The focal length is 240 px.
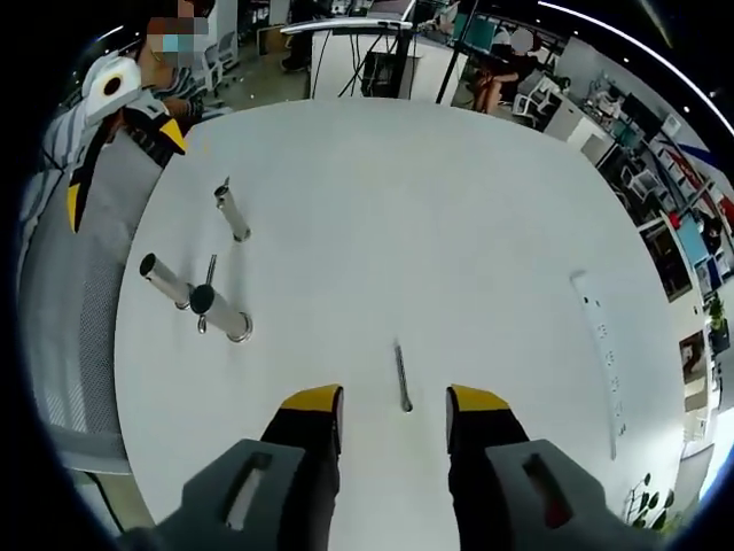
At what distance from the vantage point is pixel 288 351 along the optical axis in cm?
17.2

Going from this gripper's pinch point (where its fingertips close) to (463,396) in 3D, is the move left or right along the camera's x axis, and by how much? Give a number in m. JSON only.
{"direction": "right", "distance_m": 0.031}

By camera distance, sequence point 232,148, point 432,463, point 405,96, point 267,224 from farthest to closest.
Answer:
1. point 405,96
2. point 232,148
3. point 267,224
4. point 432,463

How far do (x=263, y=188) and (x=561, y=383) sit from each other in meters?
0.394

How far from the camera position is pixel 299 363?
169 millimetres

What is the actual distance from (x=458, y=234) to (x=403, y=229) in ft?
0.202

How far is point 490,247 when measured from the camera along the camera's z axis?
0.825 feet

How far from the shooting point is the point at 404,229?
0.791 ft

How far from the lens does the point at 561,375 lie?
19.6 cm

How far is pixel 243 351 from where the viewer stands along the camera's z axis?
16.4 cm

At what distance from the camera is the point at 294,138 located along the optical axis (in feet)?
0.953

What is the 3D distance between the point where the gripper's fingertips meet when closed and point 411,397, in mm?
56

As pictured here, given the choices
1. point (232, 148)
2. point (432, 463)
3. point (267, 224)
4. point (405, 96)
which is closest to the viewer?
point (432, 463)

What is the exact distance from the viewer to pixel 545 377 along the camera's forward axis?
0.633 feet

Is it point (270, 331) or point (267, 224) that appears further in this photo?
point (267, 224)

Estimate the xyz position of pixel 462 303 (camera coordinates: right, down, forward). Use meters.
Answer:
(0.073, 0.021, 0.214)

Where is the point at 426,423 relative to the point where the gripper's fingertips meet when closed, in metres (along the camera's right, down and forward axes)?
(0.029, 0.048, 0.038)

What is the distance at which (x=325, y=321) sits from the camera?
187 millimetres

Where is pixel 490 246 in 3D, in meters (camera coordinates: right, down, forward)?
(0.120, -0.039, 0.253)

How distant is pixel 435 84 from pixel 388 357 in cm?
199.2

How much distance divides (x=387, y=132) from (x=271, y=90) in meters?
2.800

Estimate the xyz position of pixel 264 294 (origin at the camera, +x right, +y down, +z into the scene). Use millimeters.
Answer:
(-100, 11, 188)

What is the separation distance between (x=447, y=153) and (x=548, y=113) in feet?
10.955

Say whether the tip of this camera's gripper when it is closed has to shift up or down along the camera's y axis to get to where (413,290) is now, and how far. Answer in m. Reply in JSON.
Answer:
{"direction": "up", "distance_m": 0.053}

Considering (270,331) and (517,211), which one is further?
(517,211)

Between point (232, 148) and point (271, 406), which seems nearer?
point (271, 406)

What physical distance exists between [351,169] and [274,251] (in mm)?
140
